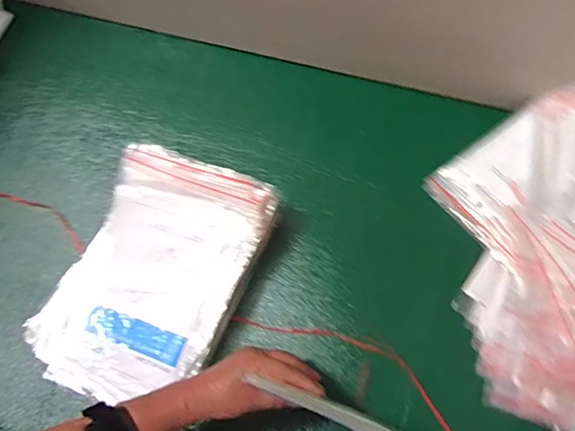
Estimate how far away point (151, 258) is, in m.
0.548
